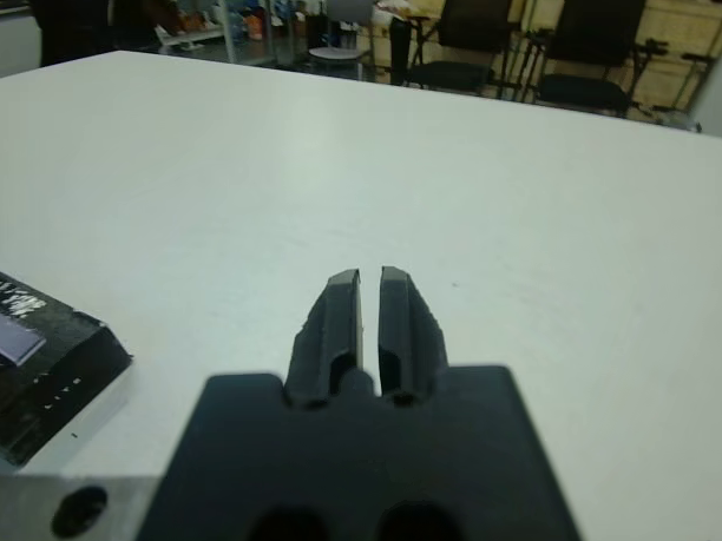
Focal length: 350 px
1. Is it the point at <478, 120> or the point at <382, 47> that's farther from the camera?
The point at <382, 47>
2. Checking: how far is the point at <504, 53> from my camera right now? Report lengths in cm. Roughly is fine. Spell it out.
Two hundred twenty centimetres
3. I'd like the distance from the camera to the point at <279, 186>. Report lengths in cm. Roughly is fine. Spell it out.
Thirty-one centimetres
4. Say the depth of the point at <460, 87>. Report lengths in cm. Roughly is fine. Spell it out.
Two hundred twelve centimetres
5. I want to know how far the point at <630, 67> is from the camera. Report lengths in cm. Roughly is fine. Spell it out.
Two hundred one centimetres
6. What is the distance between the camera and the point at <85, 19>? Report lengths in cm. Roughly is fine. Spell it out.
One hundred sixty-four centimetres
